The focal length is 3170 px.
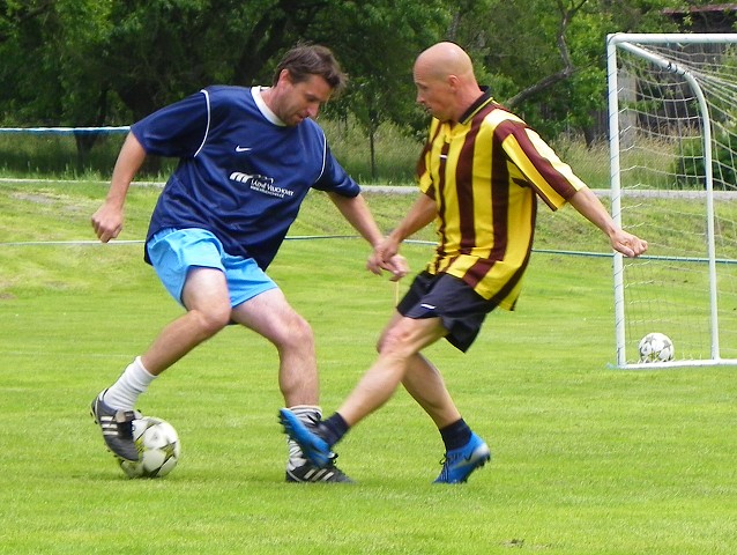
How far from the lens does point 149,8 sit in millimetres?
73062

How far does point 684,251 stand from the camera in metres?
41.6

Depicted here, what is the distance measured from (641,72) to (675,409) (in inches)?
339

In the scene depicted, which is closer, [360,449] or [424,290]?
[424,290]

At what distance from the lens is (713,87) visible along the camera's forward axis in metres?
27.9

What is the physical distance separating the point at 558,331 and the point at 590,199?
22.7 metres

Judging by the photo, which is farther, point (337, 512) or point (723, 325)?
point (723, 325)

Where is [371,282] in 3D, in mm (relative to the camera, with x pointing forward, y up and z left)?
(50969, -84, -46)

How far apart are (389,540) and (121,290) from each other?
1485 inches

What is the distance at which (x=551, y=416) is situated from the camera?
19.3m

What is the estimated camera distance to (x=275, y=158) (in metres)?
13.9

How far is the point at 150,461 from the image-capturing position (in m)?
13.7

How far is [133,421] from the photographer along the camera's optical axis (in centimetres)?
1376

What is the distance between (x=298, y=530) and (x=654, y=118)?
19.6 m

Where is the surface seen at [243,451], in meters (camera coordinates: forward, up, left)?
(15.91, -0.87, 0.63)

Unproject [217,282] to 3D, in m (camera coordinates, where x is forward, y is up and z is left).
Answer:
(13.27, -0.02, 0.63)

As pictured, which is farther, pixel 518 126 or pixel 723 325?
pixel 723 325

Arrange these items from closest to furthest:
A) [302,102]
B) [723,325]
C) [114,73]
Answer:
1. [302,102]
2. [723,325]
3. [114,73]

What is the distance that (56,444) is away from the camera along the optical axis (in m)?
16.3

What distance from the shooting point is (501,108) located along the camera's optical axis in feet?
43.1

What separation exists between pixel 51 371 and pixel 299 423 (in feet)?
40.9

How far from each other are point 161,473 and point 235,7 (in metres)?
63.2

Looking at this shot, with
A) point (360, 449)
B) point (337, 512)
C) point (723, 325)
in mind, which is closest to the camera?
point (337, 512)
